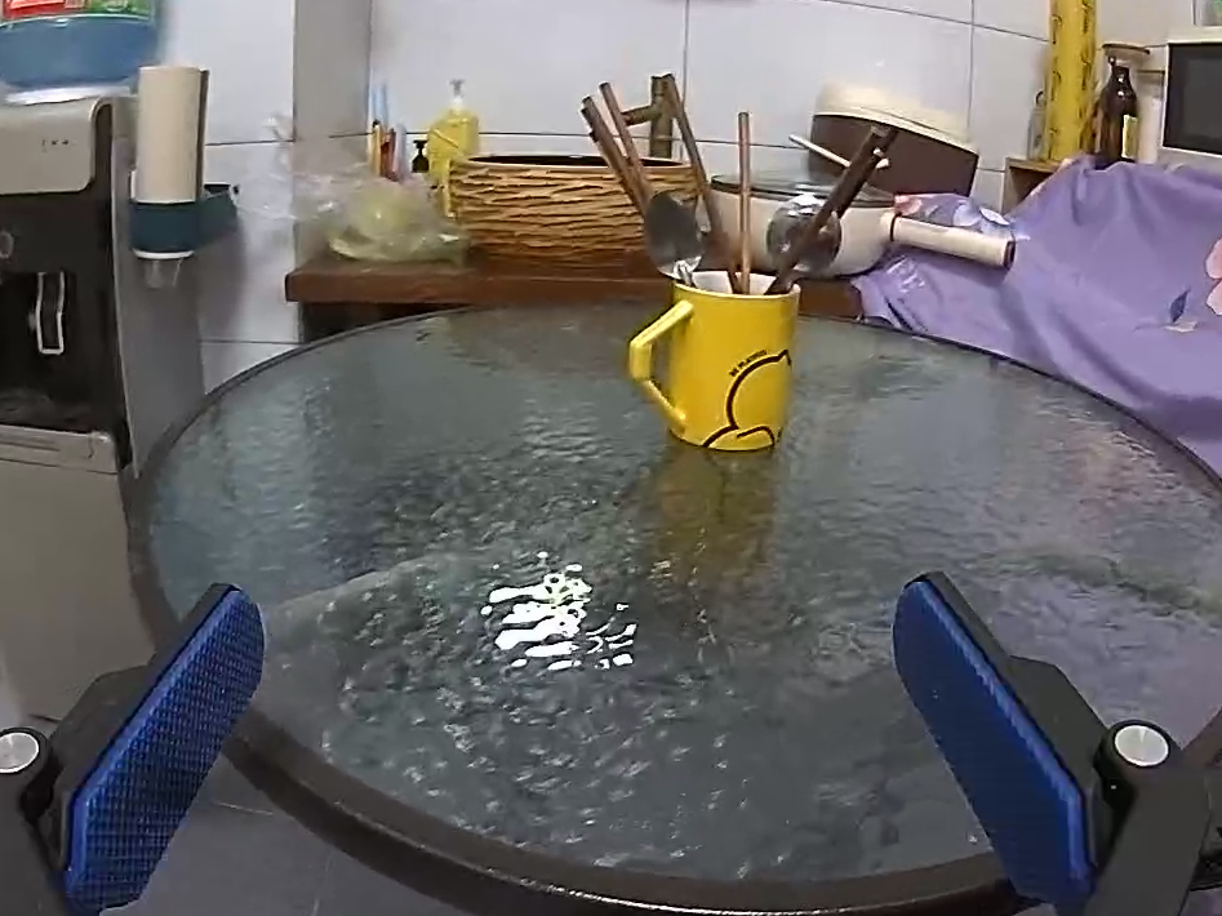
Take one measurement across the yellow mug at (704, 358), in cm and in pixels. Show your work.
Actual size ≈ 10.8 cm
Edge pixels: (629, 351), (790, 368)
Size in the image = sqrt((790 - 629)^2 + (368 - 351)^2) = 162 px
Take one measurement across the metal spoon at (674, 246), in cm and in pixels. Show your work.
Actual size ≈ 5.5 cm
Edge pixels: (674, 196), (674, 279)
Size in the image = 279 - 196 = 83 px
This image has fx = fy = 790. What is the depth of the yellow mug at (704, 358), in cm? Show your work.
Distance from the camera = focal length * actual size / size in the image = 790 * 10.8 / 162 = 52.7 cm
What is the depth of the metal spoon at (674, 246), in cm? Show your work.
Distance from the camera = focal length * actual size / size in the image = 790 * 5.5 / 83 = 52.3 cm
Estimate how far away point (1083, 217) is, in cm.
113.9
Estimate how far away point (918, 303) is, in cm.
103.6
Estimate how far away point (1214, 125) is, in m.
0.926
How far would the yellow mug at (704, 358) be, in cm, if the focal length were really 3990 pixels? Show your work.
Distance from the camera = focal length * actual size / size in the image = 3990 * 10.8 / 162 = 266.0 cm
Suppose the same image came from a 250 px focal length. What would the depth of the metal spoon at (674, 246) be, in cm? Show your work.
Distance from the camera = focal length * actual size / size in the image = 250 * 5.5 / 83 = 16.6 cm
